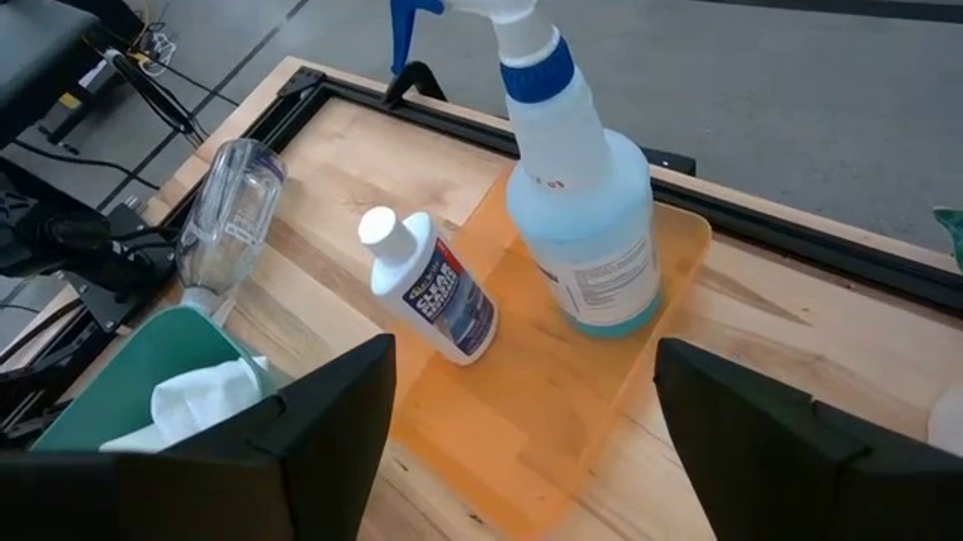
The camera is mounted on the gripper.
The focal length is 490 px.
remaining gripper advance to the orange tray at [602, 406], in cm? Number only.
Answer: 21.9
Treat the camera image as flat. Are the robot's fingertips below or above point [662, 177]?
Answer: below
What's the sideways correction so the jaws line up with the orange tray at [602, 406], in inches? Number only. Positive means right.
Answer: +3.3
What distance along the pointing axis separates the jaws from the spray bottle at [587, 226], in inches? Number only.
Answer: 6.7
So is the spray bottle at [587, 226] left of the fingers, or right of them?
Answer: right
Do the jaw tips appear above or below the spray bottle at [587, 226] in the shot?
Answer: below
